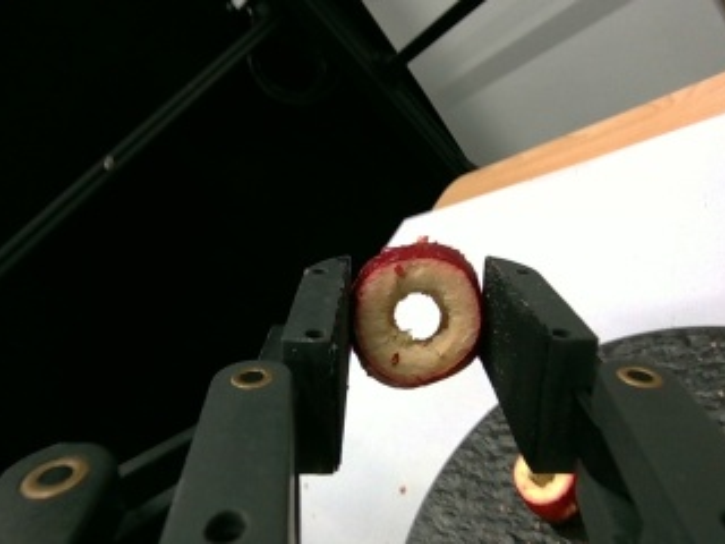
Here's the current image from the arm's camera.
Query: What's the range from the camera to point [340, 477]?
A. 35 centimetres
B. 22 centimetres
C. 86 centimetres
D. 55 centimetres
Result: A
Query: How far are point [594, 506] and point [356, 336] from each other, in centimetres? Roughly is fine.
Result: 5 centimetres
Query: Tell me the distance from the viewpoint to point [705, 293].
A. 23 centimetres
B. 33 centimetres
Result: A
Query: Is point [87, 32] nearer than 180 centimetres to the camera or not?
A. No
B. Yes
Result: B
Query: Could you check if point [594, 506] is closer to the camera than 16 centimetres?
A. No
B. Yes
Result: B
